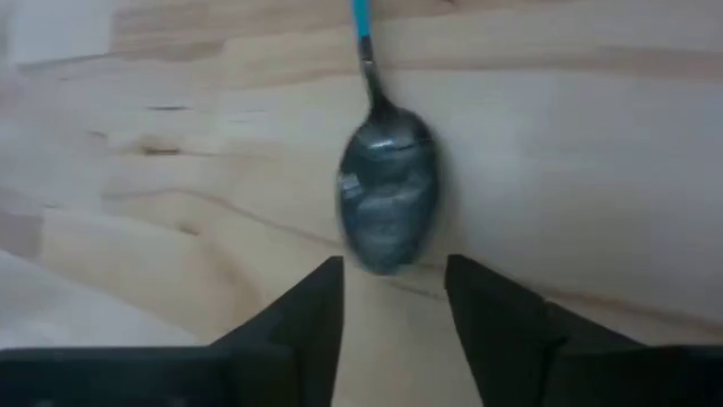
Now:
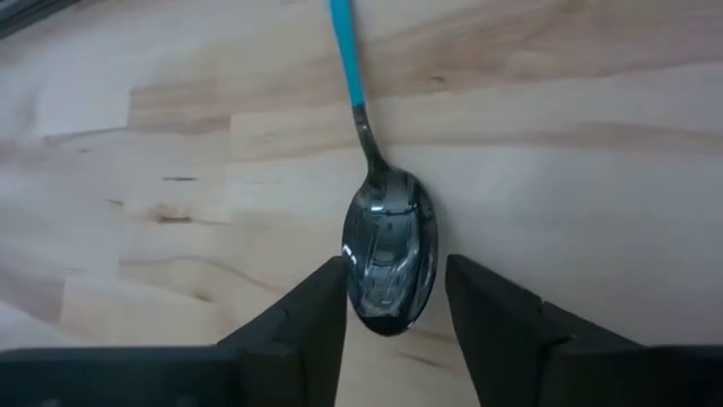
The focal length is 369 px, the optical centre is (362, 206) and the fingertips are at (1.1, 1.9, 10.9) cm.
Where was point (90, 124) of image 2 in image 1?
[70, 51]
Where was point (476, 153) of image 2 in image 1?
[482, 80]
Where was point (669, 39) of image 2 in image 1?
out of view
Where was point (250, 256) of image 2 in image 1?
[240, 187]
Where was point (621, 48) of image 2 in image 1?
out of view
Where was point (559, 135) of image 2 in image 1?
[572, 61]
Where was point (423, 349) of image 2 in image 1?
[416, 279]
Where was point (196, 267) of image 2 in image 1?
[182, 200]
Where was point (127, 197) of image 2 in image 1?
[109, 128]
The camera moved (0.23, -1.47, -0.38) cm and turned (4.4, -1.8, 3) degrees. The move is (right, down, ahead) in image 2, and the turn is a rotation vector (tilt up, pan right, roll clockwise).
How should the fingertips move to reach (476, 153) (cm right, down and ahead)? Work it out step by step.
Match in image 1: (482, 80)
Lens distortion: small
Without the rotation = (482, 80) rotated by (-4.4, 1.8, -3) degrees = (486, 103)
Parallax in y = 103 - 153 = -50 px
Pixels from centre = 103 - 206 = -103 px
Depth = (focal length · move down - pixels from centre · move ahead) / parallax = (369 · (-1.47) - (-103) · (-0.38)) / (-50) = (-542.43 - 39.14) / (-50) = -581.57 / (-50) = 11.6 cm
Right of the camera = (x - centre x) · depth / focal length = (476 - 362) · 11.6 / 369 = 3.6 cm
Down from the camera = (y - centre y) · depth / focal length = (153 - 206) · 11.6 / 369 = -1.7 cm
From the fingertips = (right, down, depth) - fingertips = (3.6, -1.7, 11.6) - (1.1, 1.9, 10.9) = (2.5, -3.6, 0.7) cm
Between the fingers? no
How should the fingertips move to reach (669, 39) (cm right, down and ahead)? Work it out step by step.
Match in image 1: out of view, so can't triangulate
Estimated depth ≈ 9.1 cm
Right of the camera = (x - centre x) · depth / focal length = (669 - 362) · 9.1 / 369 = 7.6 cm
Down from the camera = (y - centre y) · depth / focal length = (39 - 206) · 9.1 / 369 = -4.1 cm
From the fingertips = (right, down, depth) - fingertips = (7.6, -4.1, 9.1) - (1.1, 1.9, 10.9) = (6.5, -6.0, -1.8) cm
Between the fingers? no
